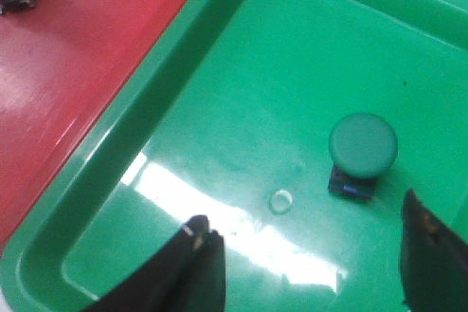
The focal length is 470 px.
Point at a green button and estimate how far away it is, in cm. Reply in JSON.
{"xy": [363, 143], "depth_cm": 25.5}
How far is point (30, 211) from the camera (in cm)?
29.0
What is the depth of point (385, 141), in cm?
25.5
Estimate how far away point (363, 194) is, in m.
0.296
